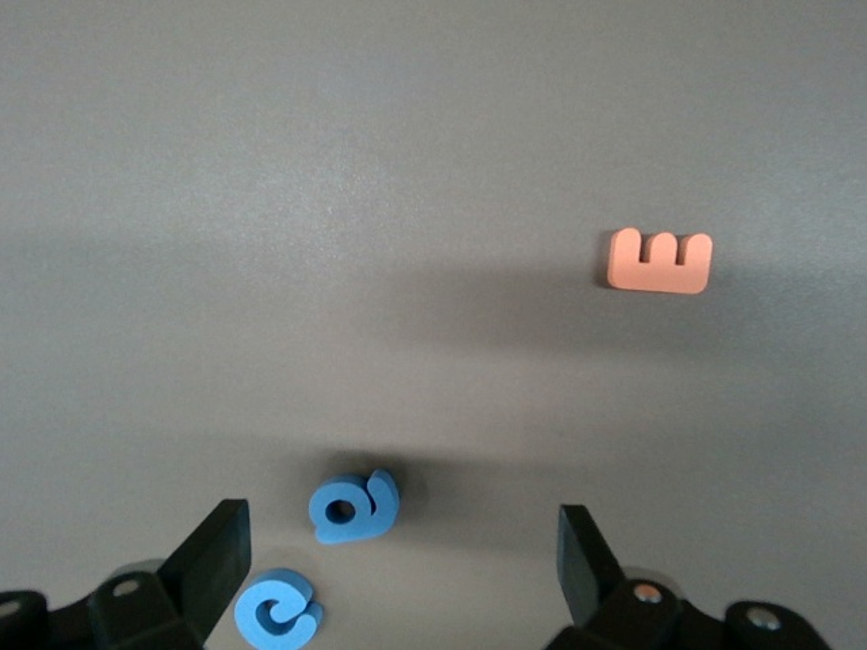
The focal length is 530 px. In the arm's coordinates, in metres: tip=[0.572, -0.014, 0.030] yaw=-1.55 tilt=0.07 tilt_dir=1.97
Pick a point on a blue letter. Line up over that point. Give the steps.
Blue letter: pixel (352, 504)
Spot straight below the gripper: (416, 483)
Gap right in the picture: about -0.023 m
Gap up in the picture: about -0.006 m
Picture right, in the arm's axes = (cos(yaw), sin(yaw)) = (cos(-1.55), sin(-1.55)) = (0.021, -1.000)
Picture up, in the arm's axes = (-sin(yaw), cos(yaw)) = (1.000, 0.021)
Move = gap right * picture right + gap up * picture up = -0.023 * (0.021, -1.000) + (-0.006) * (1.000, 0.021) = (-0.006, 0.023) m
Goal = tip + move = (0.572, -0.014) + (-0.006, 0.023) = (0.566, 0.009) m
Length of the move = sqrt((-0.006)^2 + 0.023^2) = 0.024 m
Lined up to begin with (within 0.02 m)? 0.024 >= 0.02, so no
